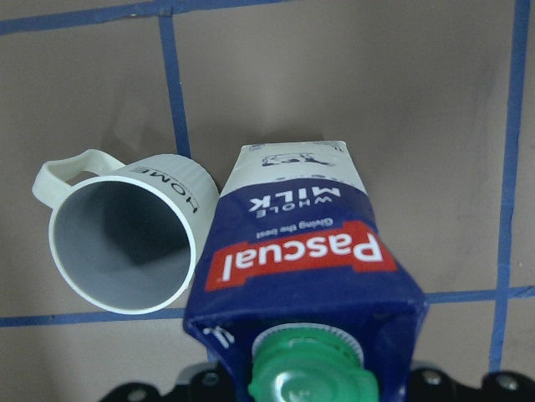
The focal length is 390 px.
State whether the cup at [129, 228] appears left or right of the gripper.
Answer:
left
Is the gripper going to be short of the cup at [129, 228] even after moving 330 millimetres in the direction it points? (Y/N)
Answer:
N
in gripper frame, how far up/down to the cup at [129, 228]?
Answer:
up: 22 millimetres
